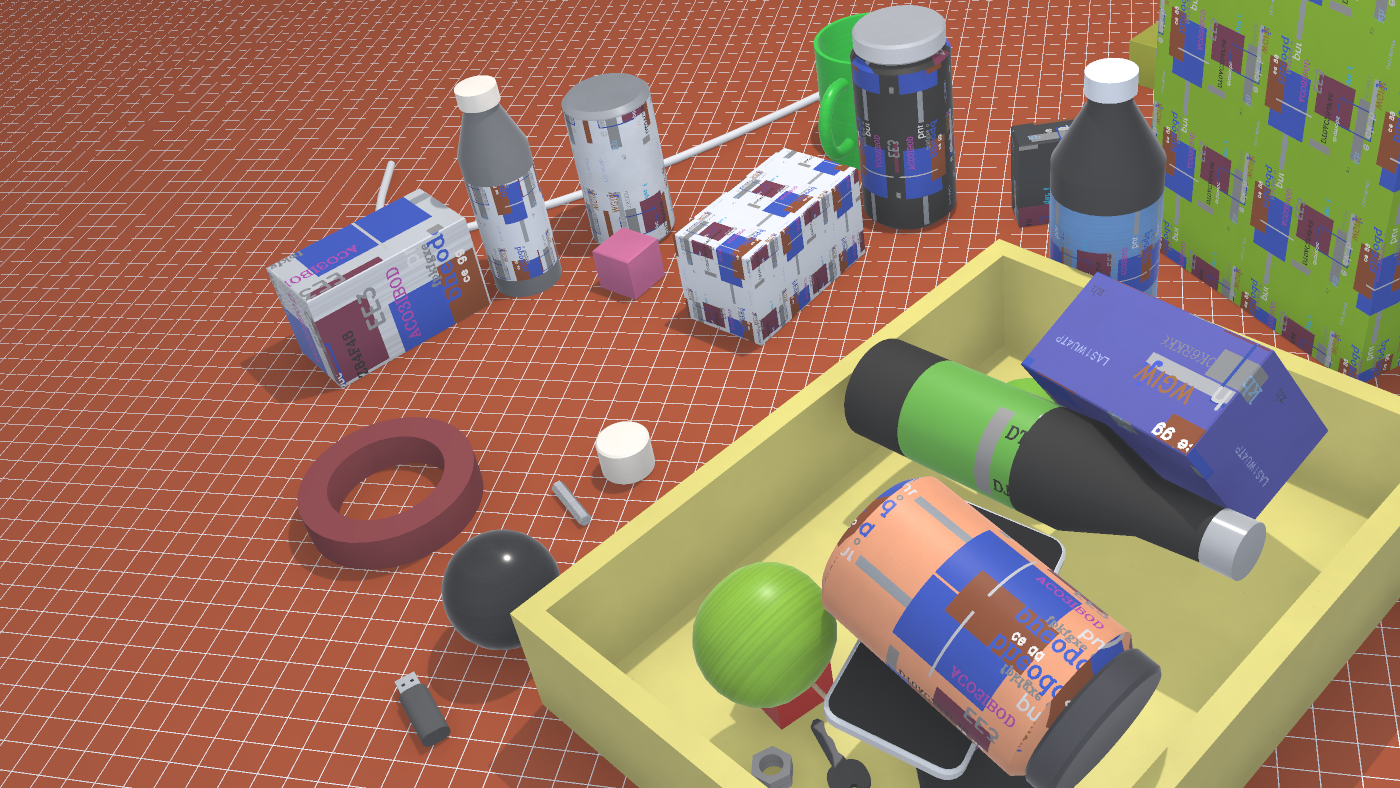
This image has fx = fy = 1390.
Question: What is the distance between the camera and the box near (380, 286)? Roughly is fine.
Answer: approximately 0.98 metres

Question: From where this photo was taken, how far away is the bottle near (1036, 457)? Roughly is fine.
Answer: approximately 0.70 metres

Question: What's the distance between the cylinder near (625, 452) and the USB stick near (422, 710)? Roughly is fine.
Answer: approximately 0.20 metres

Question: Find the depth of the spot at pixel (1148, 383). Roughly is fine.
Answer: approximately 0.68 metres

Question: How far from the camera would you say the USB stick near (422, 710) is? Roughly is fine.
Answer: approximately 0.75 metres

